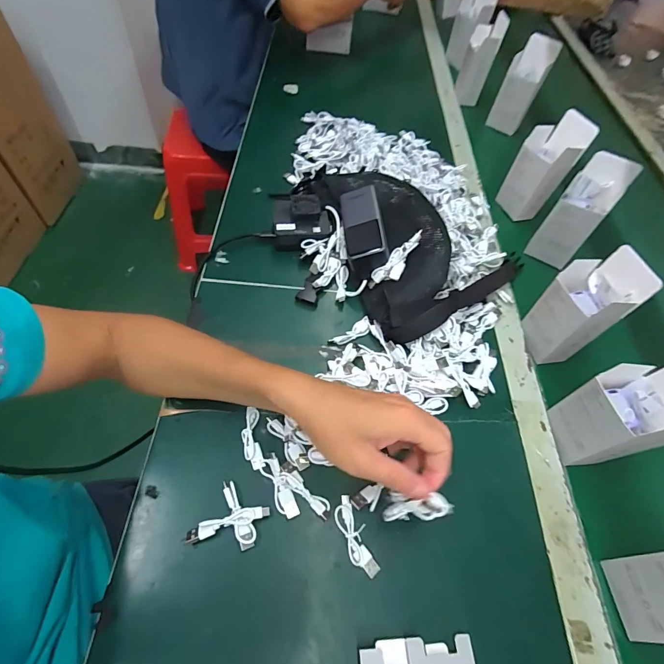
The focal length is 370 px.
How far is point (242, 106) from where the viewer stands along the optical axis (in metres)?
0.965

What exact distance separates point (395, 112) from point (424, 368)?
3.012 ft

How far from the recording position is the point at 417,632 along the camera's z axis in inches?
12.40

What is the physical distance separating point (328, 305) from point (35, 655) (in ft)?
1.509

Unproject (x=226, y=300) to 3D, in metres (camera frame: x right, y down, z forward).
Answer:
(-0.139, -0.041, 0.490)

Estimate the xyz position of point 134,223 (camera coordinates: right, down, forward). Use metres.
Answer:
(-0.771, -0.424, 1.457)

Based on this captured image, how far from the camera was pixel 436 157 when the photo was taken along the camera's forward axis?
67.1 cm

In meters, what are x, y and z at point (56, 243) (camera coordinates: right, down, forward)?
(-0.985, -0.313, 1.330)

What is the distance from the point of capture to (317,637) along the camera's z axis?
31.2cm

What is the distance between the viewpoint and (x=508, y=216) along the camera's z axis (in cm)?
63.9

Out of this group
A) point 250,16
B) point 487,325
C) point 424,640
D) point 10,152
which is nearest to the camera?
point 424,640

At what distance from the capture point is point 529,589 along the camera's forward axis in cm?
34.1

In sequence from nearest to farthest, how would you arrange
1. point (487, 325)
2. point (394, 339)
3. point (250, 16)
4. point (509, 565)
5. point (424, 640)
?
point (424, 640)
point (509, 565)
point (394, 339)
point (487, 325)
point (250, 16)

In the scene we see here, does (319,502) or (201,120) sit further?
(201,120)

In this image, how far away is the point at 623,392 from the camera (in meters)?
0.368

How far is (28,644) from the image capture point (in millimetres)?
334

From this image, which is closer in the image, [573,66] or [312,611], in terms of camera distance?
[312,611]

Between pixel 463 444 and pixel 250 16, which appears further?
pixel 250 16

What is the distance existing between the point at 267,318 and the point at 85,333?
197mm

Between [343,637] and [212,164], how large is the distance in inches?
44.13

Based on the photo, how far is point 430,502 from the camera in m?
0.294

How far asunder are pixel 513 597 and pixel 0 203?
1545 millimetres

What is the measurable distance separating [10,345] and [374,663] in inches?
14.86
